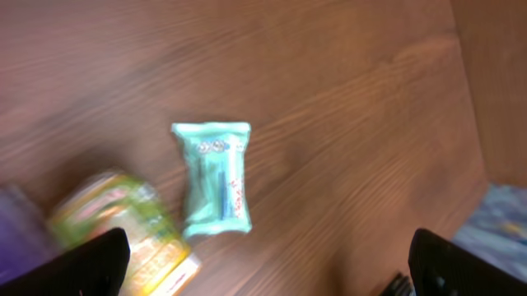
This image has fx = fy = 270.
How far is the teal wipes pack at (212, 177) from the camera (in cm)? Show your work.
Real size ≈ 12.0 cm
Edge pixels: (211, 122), (213, 233)
Size in pixels = √((213 - 211)² + (233 - 122)²) = 111 px
Distance from the camera = focal length × real size / size in pixels = 270 × 12.0 / 111 = 29.2 cm
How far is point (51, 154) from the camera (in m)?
0.237
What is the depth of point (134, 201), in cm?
24.4
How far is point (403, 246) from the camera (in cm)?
50.5
